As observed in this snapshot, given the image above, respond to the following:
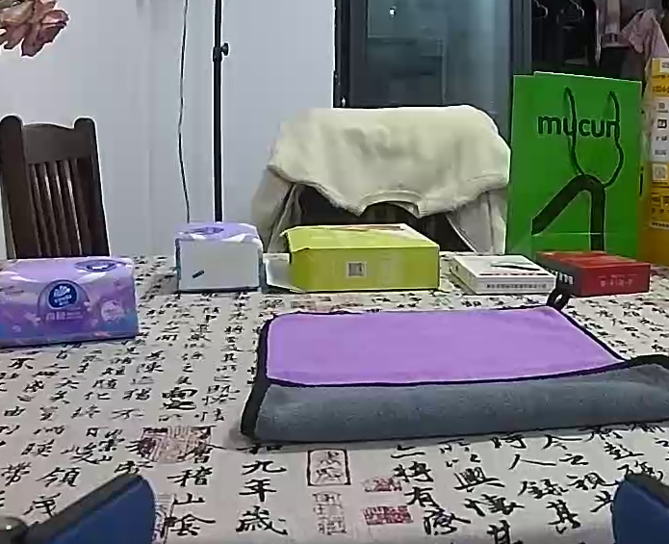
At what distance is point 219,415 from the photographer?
45.6 centimetres

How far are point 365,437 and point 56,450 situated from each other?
18.5 cm

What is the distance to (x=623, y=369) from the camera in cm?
47.8

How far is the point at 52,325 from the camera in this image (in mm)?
597

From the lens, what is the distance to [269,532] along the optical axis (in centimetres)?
31.3

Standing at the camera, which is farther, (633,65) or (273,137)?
(633,65)

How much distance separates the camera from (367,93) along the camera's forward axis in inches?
95.83

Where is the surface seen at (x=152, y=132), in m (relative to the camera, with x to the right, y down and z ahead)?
(-0.549, -0.420, 2.092)

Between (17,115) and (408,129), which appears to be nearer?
(17,115)

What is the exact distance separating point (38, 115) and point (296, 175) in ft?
2.076

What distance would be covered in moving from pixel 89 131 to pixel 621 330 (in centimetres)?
121.8

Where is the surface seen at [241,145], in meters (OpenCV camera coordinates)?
(-0.301, -0.405, 2.275)

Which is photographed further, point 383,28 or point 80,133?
point 383,28

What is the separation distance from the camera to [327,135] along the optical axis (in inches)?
68.58

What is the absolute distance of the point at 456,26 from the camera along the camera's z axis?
2410 millimetres

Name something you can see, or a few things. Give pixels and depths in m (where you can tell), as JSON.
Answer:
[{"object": "calligraphy tablecloth", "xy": [5, 430], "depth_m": 0.418}, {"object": "lamp stand", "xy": [218, 47], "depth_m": 2.030}, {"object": "green box", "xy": [360, 256], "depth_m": 0.809}, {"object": "towel", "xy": [469, 372]}]

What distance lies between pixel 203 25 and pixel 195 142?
356mm

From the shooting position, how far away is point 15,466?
1.218 ft
